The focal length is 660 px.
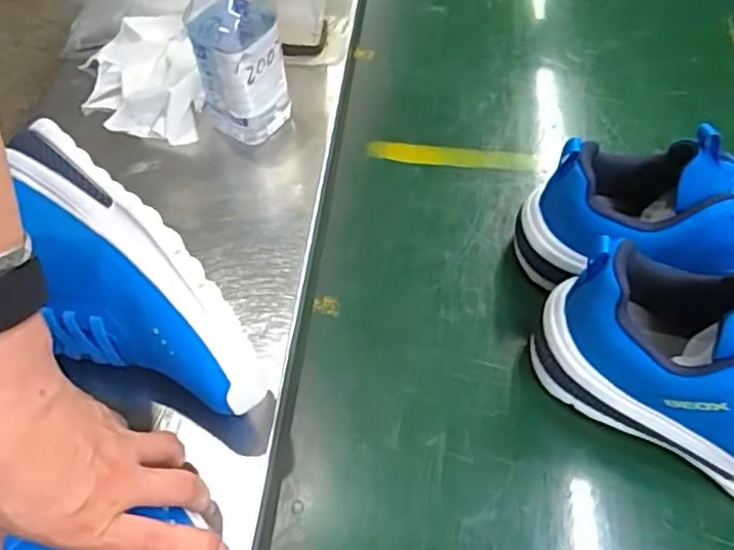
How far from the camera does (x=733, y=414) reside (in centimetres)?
36.8

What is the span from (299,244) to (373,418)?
13.3cm

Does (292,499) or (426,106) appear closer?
(292,499)

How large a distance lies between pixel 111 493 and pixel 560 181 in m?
0.318

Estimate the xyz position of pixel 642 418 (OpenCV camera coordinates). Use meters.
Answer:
(0.162, 0.083, 0.411)

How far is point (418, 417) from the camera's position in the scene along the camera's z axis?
1.457 feet

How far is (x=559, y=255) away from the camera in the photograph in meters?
0.451

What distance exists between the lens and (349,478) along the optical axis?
1.393ft

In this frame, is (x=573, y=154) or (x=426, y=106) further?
(x=426, y=106)

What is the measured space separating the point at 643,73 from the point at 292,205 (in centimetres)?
35.6

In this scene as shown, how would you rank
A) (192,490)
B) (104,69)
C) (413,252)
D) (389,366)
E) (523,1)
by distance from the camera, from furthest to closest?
(523,1), (104,69), (413,252), (389,366), (192,490)

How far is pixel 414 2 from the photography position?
679mm

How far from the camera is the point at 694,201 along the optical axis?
411 mm

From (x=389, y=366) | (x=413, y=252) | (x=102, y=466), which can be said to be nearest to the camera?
(x=102, y=466)

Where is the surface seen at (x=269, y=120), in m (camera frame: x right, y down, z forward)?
(-0.080, -0.126, 0.527)

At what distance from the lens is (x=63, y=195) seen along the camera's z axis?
1.318 ft

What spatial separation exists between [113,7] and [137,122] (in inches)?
4.75

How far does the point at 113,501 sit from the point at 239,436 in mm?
101

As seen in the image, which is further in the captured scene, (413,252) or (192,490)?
(413,252)

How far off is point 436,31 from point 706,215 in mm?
357

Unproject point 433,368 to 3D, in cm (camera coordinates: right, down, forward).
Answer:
(4.4, 6.2, 46.3)

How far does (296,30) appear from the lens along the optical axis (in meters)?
0.562

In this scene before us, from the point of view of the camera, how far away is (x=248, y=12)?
1.611ft
